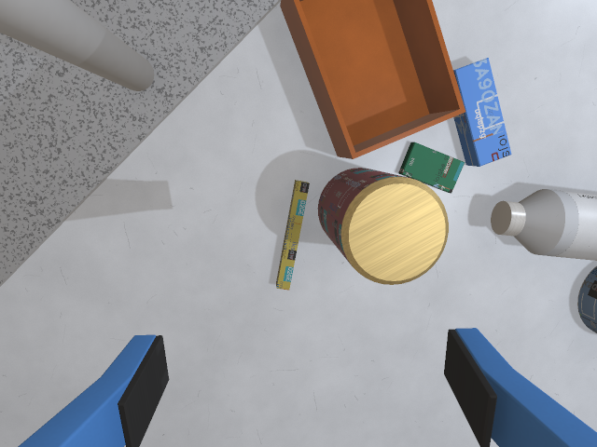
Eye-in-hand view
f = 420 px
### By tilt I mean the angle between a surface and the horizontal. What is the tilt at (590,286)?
90 deg

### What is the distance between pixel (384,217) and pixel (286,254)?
123 mm

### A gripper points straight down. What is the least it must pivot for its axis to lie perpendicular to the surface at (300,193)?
0 deg

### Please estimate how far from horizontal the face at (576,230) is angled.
1 deg

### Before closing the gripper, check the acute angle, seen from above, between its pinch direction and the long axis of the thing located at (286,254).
78 deg

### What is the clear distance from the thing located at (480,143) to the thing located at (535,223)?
36 mm

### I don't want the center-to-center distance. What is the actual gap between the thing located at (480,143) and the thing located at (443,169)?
5 mm

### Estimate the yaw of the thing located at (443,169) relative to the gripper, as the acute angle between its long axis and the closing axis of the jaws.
22 deg

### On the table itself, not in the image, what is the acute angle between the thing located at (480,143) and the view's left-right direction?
70 deg

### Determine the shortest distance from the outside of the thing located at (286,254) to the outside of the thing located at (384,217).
12 mm

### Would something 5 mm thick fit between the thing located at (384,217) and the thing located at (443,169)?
yes

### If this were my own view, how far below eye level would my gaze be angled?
77 deg

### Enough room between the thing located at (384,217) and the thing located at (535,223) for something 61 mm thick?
yes

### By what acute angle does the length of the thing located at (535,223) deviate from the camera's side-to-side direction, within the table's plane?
7 deg

